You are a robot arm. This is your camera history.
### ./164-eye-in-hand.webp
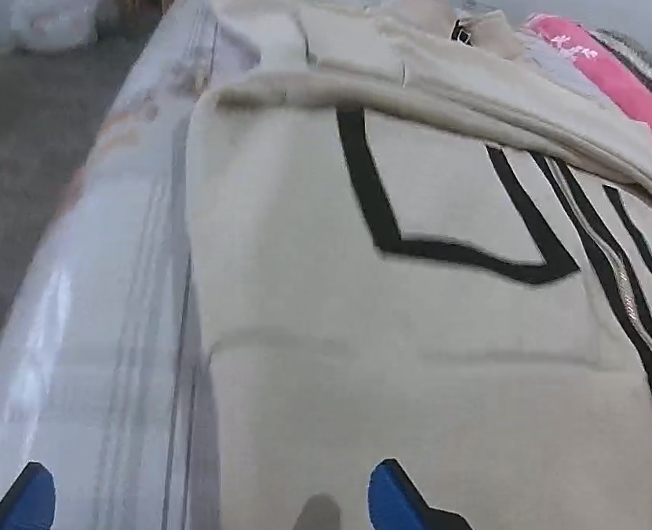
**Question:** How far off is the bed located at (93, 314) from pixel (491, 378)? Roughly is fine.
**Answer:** 14 cm

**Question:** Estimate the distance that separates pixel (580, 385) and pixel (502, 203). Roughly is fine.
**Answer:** 12 cm

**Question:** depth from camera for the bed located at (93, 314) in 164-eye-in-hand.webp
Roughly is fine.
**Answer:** 15 cm

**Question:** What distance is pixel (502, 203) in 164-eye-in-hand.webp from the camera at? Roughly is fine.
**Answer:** 26 cm

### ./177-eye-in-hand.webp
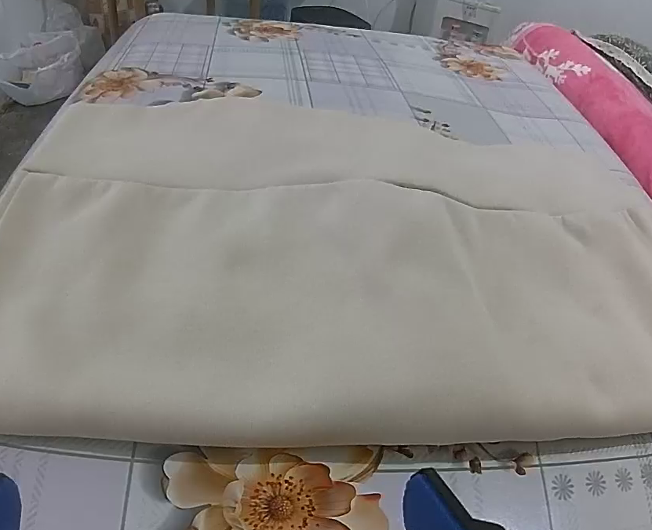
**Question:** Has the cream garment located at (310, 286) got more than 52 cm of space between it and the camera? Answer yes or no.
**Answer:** No

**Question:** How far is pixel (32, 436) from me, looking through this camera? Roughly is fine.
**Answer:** 18 cm

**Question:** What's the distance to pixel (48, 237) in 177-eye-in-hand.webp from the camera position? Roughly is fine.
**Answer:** 23 cm

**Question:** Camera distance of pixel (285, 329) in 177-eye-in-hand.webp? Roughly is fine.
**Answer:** 21 cm

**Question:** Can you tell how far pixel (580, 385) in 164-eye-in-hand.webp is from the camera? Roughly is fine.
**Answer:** 18 cm

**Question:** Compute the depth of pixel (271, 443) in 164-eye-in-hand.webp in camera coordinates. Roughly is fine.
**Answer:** 13 cm

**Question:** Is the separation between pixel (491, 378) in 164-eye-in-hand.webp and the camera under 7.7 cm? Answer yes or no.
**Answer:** No

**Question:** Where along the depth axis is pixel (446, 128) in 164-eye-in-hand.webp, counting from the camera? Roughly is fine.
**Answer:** 31 cm

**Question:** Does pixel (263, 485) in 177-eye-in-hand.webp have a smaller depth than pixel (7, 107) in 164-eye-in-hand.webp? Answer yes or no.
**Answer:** Yes

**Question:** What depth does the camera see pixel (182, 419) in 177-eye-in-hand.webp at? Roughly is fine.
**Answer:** 18 cm

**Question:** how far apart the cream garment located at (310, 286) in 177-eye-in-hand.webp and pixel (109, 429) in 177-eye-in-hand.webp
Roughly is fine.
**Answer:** 11 cm

